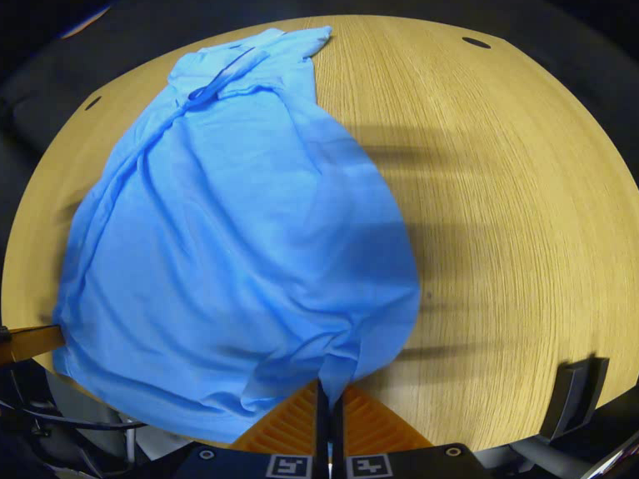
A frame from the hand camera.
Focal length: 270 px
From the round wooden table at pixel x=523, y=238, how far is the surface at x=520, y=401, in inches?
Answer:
5.1 in
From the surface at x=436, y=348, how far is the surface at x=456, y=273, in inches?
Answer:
2.1 in
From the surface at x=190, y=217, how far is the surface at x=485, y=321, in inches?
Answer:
8.4 in
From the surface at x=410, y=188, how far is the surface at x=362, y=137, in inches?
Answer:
2.4 in
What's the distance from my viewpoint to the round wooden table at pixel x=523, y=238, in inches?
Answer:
5.8 in
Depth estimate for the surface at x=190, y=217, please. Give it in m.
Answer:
0.178 m
